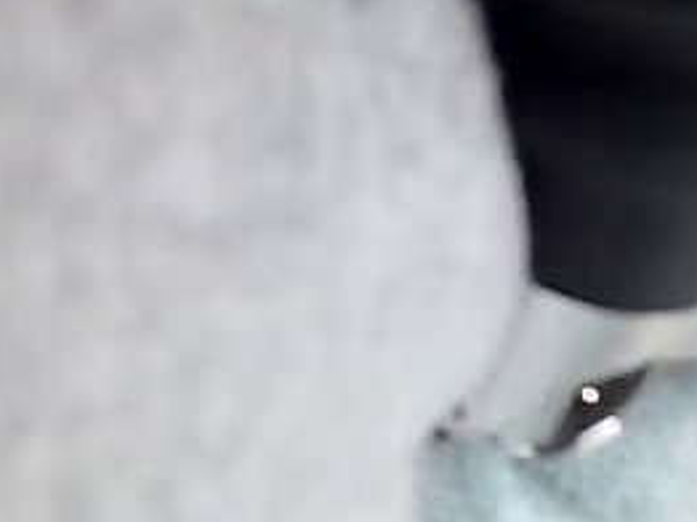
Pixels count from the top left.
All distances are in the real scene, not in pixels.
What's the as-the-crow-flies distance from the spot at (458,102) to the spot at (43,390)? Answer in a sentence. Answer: I get 40 millimetres.
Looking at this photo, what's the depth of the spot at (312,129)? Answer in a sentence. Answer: The depth is 61 millimetres.
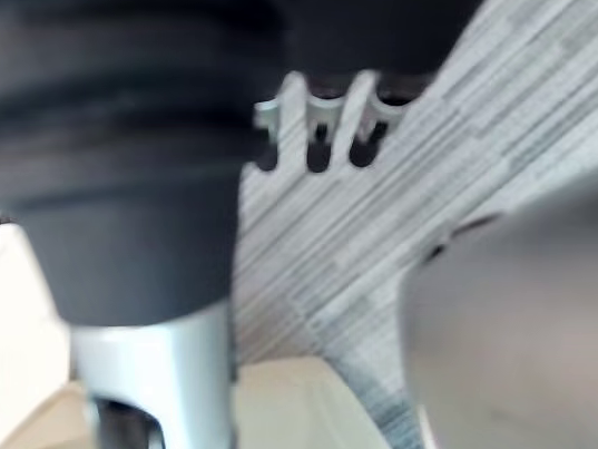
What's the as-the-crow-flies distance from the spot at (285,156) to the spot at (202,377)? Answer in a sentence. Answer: I get 693 millimetres.
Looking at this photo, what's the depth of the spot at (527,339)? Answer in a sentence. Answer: The depth is 108 millimetres.
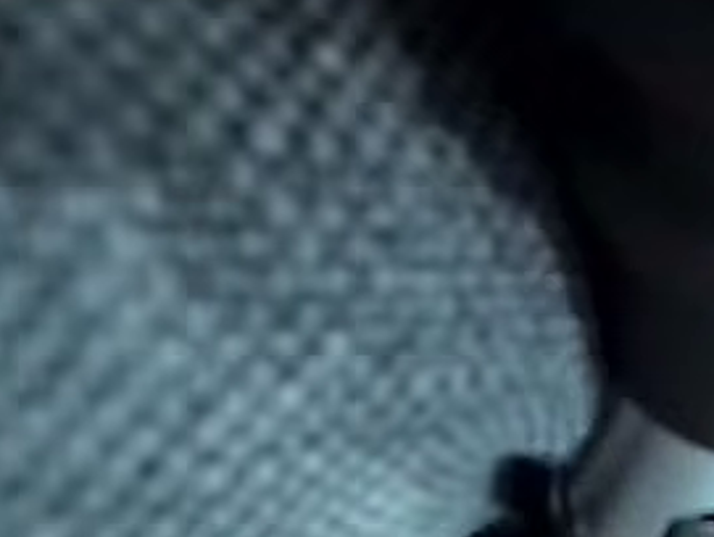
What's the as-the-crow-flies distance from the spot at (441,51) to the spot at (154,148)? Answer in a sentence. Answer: I get 24 millimetres.
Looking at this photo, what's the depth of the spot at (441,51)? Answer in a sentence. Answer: The depth is 69 millimetres.
